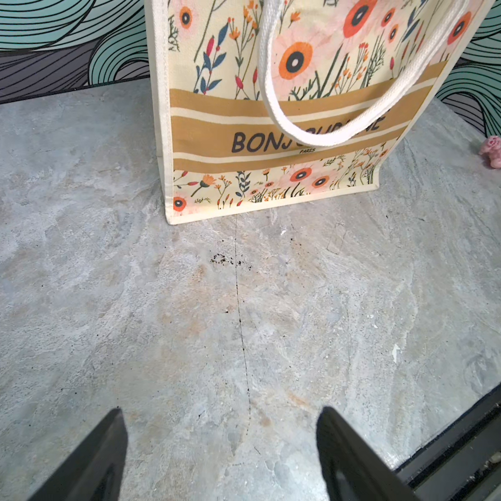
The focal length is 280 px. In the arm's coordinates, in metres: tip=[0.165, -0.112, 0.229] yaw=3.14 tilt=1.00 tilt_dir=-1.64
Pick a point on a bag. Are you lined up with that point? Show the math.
Bag: pixel (292, 87)
Spot straight below the gripper: (201, 427)
Error right in the image ≈ 0.071 m
Error up in the image ≈ 0.253 m
Image right, in the arm's axes = (cos(yaw), sin(yaw)) = (cos(3.14), sin(3.14)) = (-1.000, 0.002)
Image up, in the arm's axes = (-sin(yaw), cos(yaw)) = (-0.002, -1.000)
Move = error right × image right + error up × image up = 0.071 × (-1.000, 0.002) + 0.253 × (-0.002, -1.000) = (-0.072, -0.253) m
Target = tip + move = (0.165, -0.112) + (-0.072, -0.253) = (0.093, -0.365) m
Length of the move = √((-0.072)² + (-0.253)²) = 0.263 m
Lined up (within 0.02 m)? 0.263 ≥ 0.02, so no
